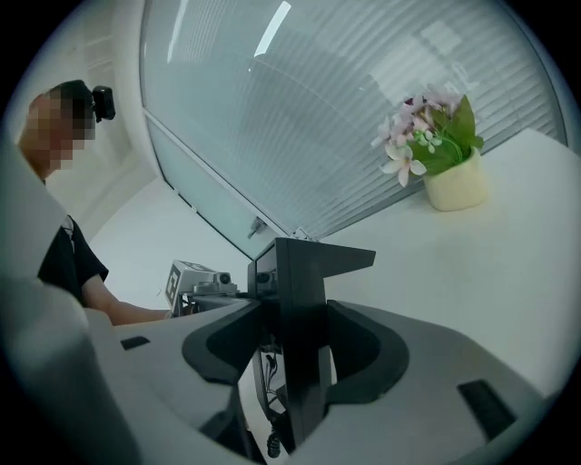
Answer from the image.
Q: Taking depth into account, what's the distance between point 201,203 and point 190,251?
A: About 22.1 in.
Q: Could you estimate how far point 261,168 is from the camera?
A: About 20.7 in.
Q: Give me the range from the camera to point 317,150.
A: About 14.9 in.
